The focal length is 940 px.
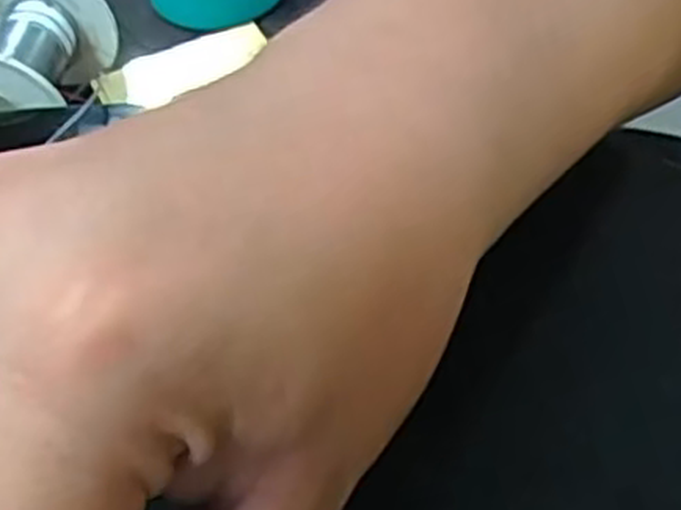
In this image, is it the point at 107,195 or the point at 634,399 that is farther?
the point at 634,399

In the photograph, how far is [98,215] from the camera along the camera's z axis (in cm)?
13.7

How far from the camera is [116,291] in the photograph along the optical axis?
0.129m

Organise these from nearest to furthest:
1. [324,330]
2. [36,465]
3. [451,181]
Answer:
[36,465] → [324,330] → [451,181]

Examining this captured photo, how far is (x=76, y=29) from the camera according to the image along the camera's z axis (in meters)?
0.349

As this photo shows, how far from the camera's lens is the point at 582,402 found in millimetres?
368

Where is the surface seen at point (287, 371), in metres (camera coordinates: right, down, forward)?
(-0.008, 0.018, 0.143)

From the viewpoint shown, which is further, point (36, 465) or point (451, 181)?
point (451, 181)

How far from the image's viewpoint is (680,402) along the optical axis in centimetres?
36.1

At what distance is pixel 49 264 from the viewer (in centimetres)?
13.1

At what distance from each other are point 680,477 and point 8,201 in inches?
11.65

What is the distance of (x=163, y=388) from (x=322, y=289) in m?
0.031

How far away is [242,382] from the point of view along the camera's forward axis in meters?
0.138

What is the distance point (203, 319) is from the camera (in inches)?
5.25

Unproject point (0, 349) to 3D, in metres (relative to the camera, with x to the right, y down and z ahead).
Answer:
(-0.048, 0.013, 0.130)

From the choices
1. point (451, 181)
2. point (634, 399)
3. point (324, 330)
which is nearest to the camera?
point (324, 330)

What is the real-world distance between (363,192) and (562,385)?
22.9cm

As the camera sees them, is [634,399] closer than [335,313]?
No

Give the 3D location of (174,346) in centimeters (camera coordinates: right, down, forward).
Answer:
(-2.3, 1.3, 13.0)

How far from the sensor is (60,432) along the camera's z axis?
0.125 m
